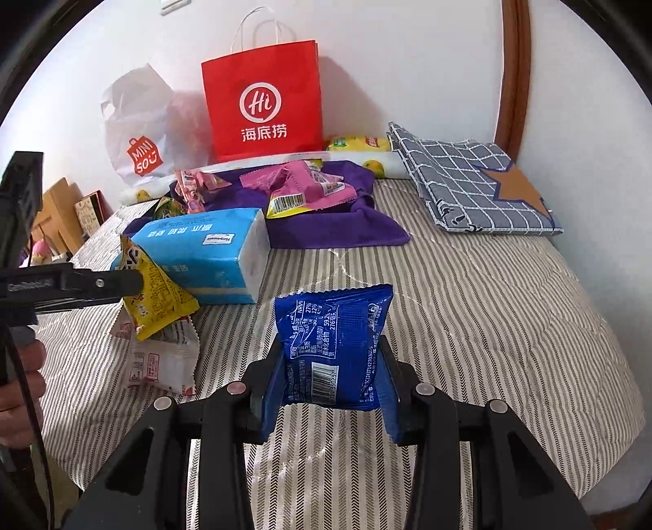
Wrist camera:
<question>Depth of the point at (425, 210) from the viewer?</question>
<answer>The camera is 0.343 m from the point at (425, 210).</answer>
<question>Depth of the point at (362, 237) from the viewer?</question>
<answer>The camera is 0.269 m from the point at (362, 237).</answer>
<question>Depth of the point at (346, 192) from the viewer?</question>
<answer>The camera is 0.277 m from the point at (346, 192).</answer>
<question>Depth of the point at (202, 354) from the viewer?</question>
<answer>The camera is 0.174 m from the point at (202, 354).</answer>
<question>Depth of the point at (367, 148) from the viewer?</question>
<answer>The camera is 0.460 m from the point at (367, 148).</answer>
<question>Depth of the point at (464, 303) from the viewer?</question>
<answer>The camera is 0.211 m from the point at (464, 303).</answer>
